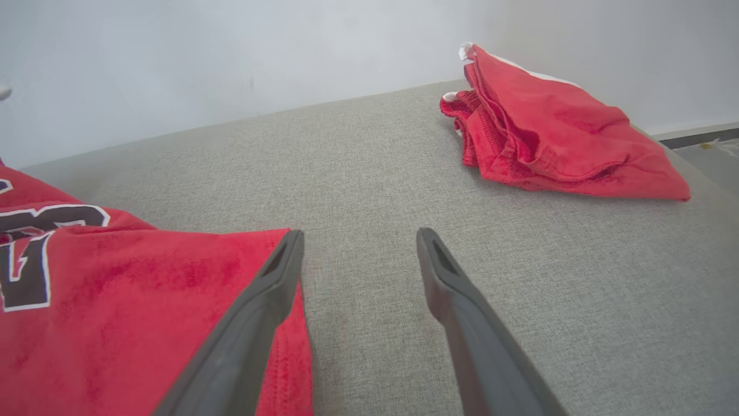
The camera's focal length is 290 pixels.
Input: what is distance of the point at (632, 162) to the camera
In m, please. Round it. Leave out the unit.
Output: 0.19
Input: what is distance of the point at (81, 213) to the camera
In m, please. Round it. Leave out the unit.
Output: 0.18
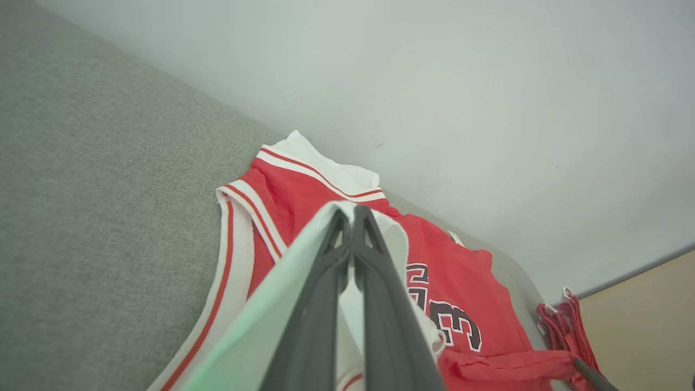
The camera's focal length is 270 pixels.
Input: what is distance of the point at (157, 73) to the camera
In m, please. Round it. Leave out the unit.
Output: 0.26
Input: what is distance of the point at (486, 129) to the camera
In m, please. Round it. Leave out the unit.
Output: 0.51
